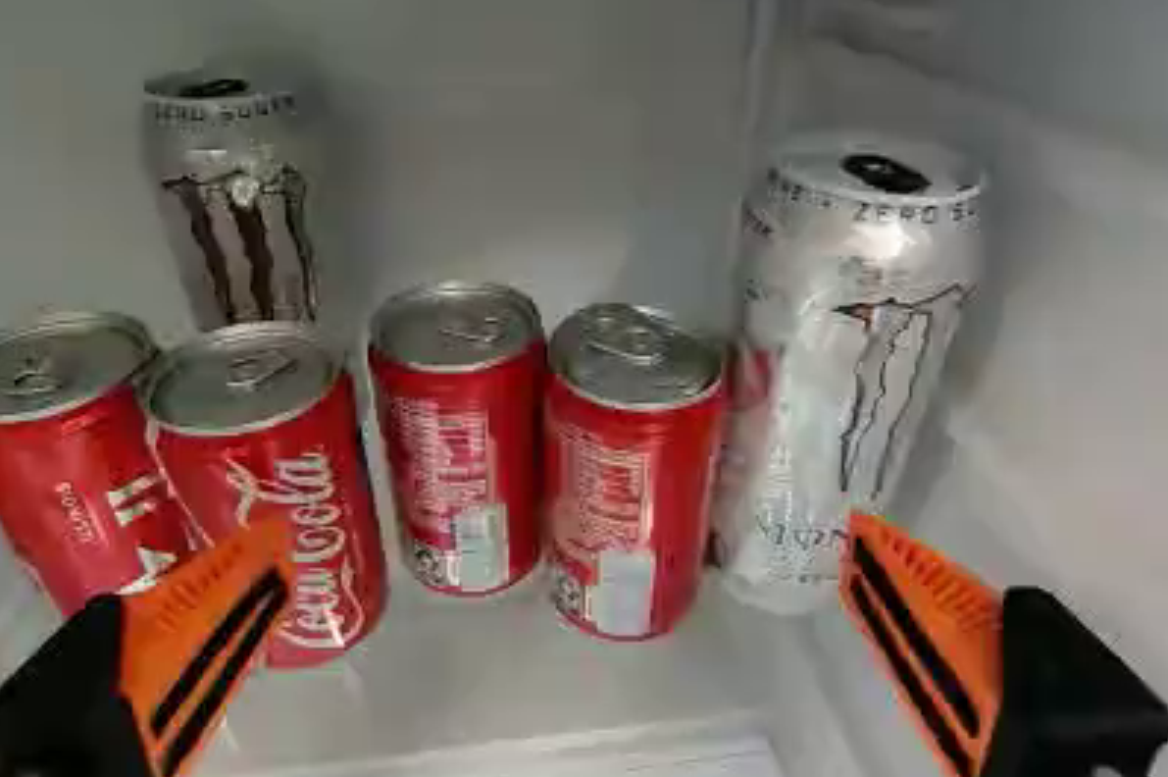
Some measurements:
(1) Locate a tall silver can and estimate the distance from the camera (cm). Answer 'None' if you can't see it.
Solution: (851,375), 19 cm
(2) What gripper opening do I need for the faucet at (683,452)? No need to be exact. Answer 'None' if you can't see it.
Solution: None
